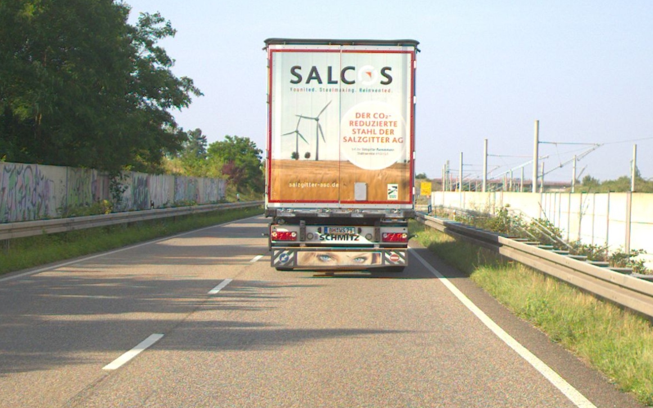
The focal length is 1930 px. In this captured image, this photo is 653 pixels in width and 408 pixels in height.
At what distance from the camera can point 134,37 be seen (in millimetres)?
62739

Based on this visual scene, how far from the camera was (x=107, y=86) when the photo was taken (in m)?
63.0

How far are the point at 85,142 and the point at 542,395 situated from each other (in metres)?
50.7

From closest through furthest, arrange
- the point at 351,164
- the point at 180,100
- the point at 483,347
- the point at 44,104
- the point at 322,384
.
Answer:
the point at 322,384 → the point at 483,347 → the point at 351,164 → the point at 44,104 → the point at 180,100

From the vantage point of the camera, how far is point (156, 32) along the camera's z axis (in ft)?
237

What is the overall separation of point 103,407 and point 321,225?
21414 millimetres

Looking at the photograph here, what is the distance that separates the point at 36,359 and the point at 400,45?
16.0m

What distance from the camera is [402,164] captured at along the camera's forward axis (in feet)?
105

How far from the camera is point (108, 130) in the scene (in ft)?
205

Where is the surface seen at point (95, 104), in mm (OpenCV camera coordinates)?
(-7328, -3118, 61296)

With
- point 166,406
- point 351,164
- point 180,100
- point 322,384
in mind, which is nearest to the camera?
point 166,406

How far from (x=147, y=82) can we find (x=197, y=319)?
4806cm

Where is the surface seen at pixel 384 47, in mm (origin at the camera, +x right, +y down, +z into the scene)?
(969, -2570, 31864)

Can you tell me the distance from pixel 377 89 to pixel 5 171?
61.8 ft

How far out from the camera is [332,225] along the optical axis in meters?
38.3

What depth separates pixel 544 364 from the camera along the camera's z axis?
16975 mm

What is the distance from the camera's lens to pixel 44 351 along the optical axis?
1794 cm

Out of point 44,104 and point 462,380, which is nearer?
point 462,380

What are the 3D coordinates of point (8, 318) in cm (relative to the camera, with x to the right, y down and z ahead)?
(-367, 132, 2233)

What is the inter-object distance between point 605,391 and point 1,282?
54.1 feet

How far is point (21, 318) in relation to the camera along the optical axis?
73.1 ft

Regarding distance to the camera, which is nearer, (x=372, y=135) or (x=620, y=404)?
(x=620, y=404)

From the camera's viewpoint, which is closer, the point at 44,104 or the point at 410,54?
the point at 410,54
